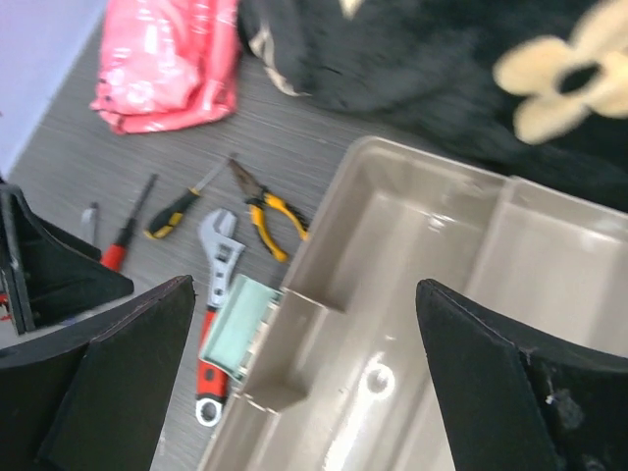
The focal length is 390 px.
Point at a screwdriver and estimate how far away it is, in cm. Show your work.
Location: (167, 220)
Endpoints: (149, 237), (227, 159)
Span in the image = √((227 - 149)² + (237 - 159)²) = 110 px
Physical span ≈ 14.5 cm
Distance from the camera = focal length · physical span / span in the image = 390 · 14.5 / 110 = 51.4 cm
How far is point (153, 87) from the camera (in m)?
0.505
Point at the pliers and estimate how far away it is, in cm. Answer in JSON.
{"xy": [260, 196], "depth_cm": 48.2}
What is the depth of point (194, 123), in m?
0.528
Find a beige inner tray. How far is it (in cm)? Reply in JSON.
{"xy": [337, 396], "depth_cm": 41.3}
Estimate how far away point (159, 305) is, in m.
0.117
